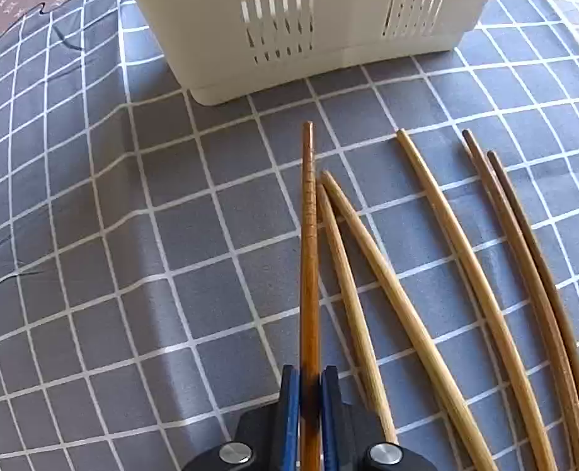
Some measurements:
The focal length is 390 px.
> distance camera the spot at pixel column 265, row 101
~160 mm
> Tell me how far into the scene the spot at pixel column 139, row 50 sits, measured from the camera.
~174 mm
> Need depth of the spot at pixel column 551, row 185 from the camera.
~145 mm
